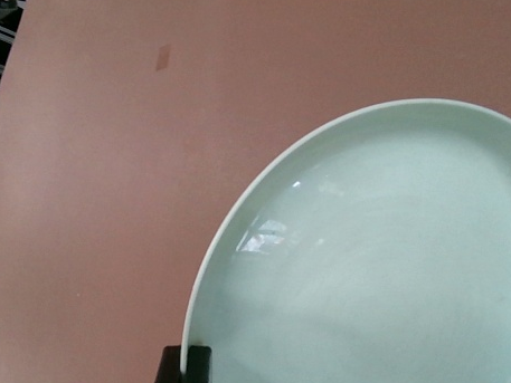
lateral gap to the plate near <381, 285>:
79 millimetres to the right.
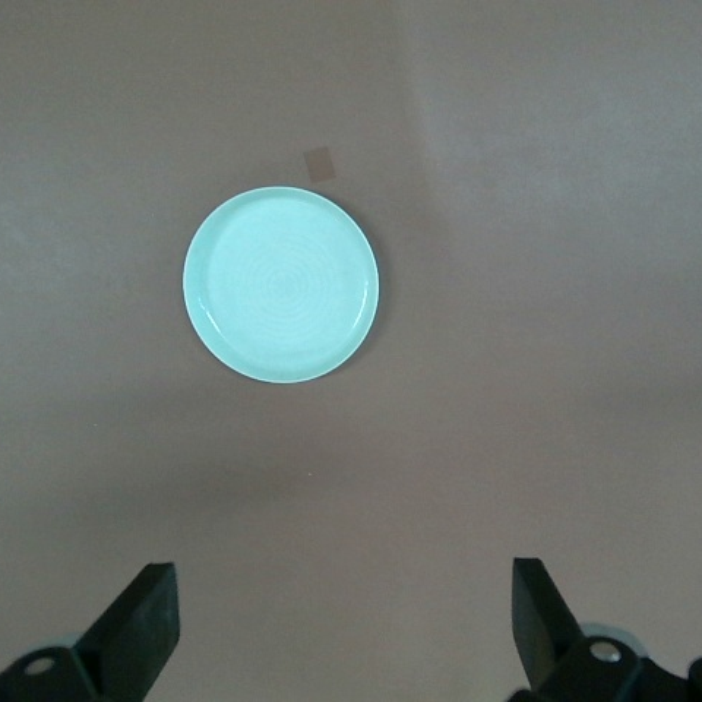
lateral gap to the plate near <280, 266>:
90 millimetres to the left.
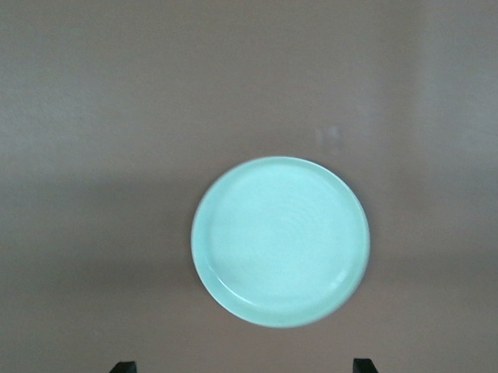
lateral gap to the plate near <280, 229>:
21 millimetres to the right.
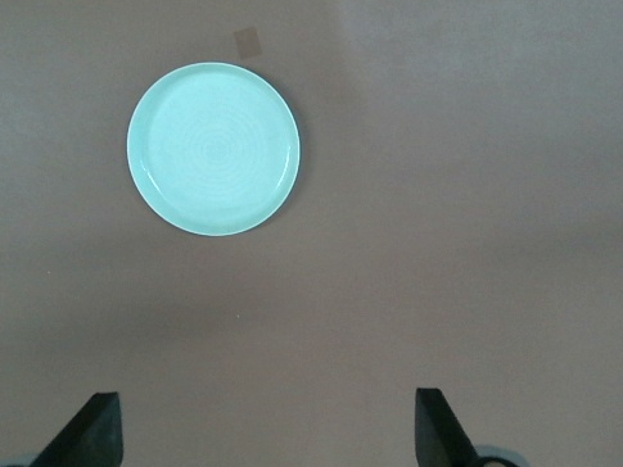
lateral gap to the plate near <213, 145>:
87 millimetres to the left.
